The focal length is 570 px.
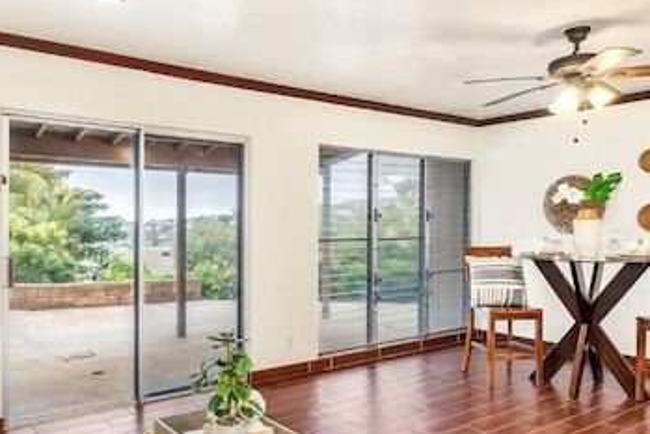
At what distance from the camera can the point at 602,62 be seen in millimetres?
3340

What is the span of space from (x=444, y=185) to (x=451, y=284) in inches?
42.3

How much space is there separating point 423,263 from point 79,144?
3.68 meters

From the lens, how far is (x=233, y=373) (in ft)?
6.22

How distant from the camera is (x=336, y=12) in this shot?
317cm

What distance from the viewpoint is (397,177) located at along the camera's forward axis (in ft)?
19.2

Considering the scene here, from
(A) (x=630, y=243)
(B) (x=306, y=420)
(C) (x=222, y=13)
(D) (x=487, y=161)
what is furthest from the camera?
(D) (x=487, y=161)

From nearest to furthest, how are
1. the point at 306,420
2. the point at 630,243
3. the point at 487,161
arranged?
the point at 306,420
the point at 630,243
the point at 487,161

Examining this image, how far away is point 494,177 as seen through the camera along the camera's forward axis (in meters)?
6.36

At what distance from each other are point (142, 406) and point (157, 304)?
2.39 feet

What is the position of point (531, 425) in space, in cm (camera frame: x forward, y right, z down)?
(374, 129, 133)

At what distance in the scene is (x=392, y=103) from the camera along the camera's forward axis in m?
5.54

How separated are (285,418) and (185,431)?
1.77 m

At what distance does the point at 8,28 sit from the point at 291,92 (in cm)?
224

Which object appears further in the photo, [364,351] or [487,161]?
[487,161]

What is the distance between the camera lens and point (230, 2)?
2.96 metres

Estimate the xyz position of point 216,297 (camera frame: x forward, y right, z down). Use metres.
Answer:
(4.48, -0.88, 0.65)

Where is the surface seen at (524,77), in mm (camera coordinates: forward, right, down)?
(4543, 1484, -1053)

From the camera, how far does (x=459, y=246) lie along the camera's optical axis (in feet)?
21.2

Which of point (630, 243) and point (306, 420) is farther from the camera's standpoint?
point (630, 243)

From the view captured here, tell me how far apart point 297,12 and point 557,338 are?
4326 mm

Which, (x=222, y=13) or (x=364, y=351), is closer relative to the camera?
(x=222, y=13)

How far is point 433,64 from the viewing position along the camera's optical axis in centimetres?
423
